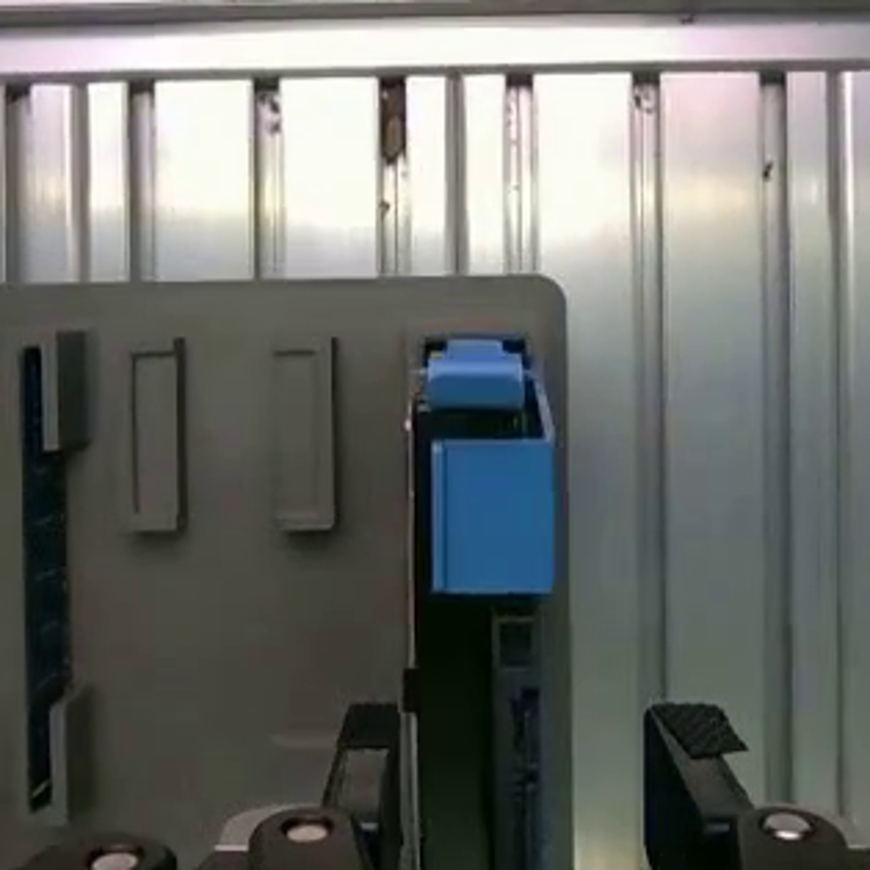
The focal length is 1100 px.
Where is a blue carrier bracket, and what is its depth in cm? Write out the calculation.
Location: (493, 432)
Endpoints: (430, 470), (554, 463)
Span in the image = sqrt((554 - 430)^2 + (470 - 463)^2) = 124 px
Physical span ≈ 2.1 cm
Depth = focal length * physical span / span in the image = 1100 * 2.1 / 124 = 18.6 cm
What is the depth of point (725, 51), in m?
0.346
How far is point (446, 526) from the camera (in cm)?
18.6
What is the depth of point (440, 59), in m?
0.347
